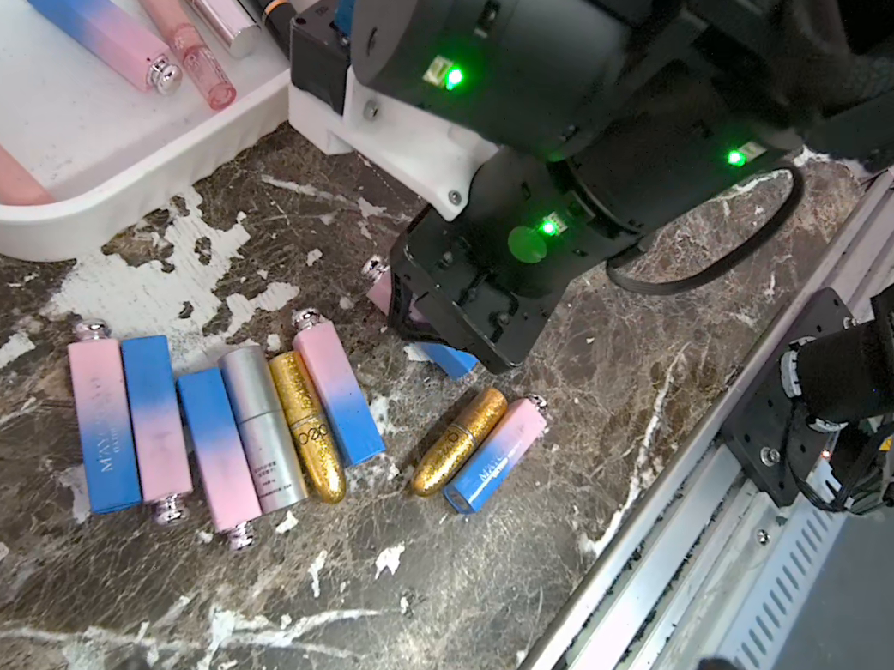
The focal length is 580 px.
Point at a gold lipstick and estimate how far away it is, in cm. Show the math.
Position in the image: (456, 442)
Opposite edges: (414, 492), (500, 393)
Apparent span = √((500 - 414)² + (492 - 393)²) = 131 px
Actual span ≈ 7.3 cm
Depth = focal length · actual span / apparent span = 580 · 7.3 / 131 = 32.3 cm
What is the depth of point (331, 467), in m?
0.283
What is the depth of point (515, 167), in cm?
20.4
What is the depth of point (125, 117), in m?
0.304
